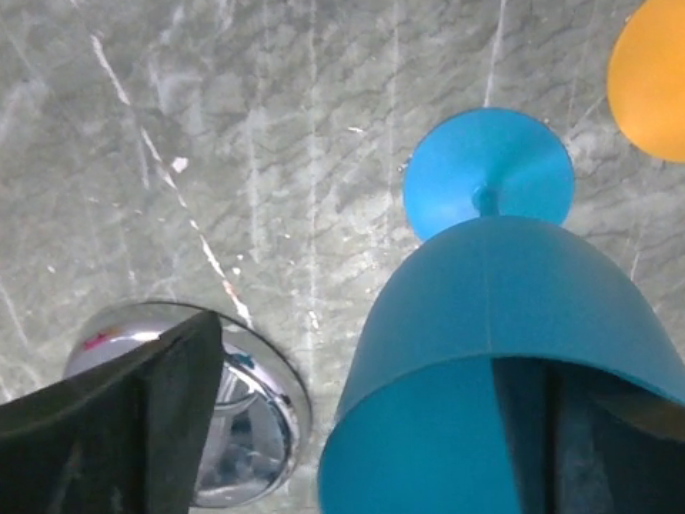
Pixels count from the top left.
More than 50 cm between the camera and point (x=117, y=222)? No
